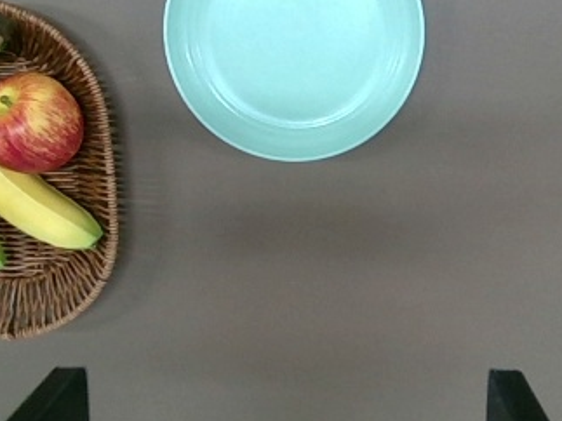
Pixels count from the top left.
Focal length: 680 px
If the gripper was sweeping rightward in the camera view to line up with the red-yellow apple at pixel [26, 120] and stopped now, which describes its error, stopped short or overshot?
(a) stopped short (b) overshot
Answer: b
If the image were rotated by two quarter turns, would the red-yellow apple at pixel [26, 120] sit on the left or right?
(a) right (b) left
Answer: a
